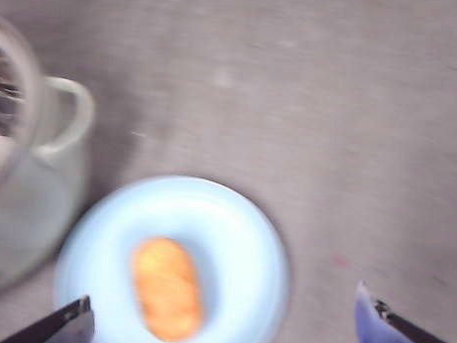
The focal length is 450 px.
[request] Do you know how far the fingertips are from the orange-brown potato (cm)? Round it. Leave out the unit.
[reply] 23
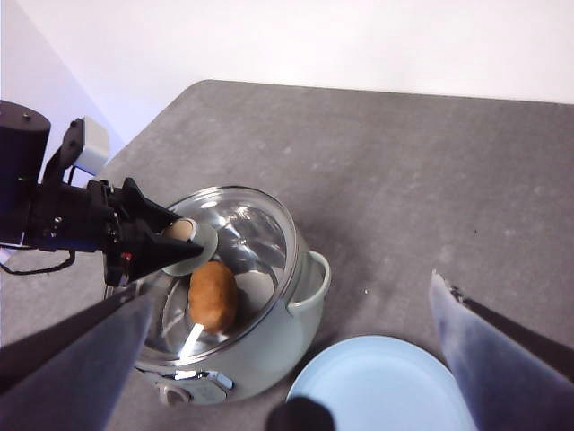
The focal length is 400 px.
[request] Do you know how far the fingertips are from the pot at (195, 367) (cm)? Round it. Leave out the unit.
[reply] 31
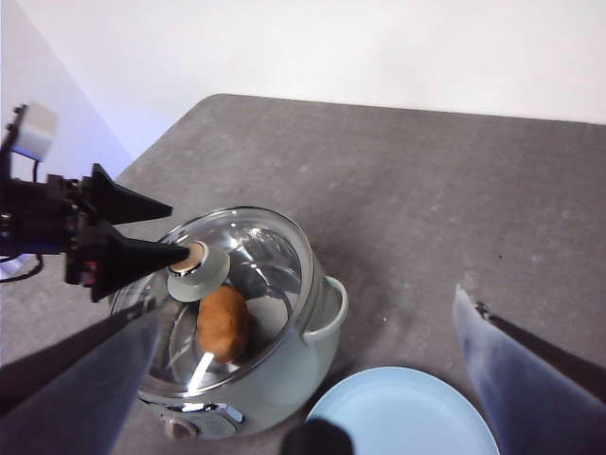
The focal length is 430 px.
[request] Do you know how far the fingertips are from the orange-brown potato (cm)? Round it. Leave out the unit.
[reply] 36
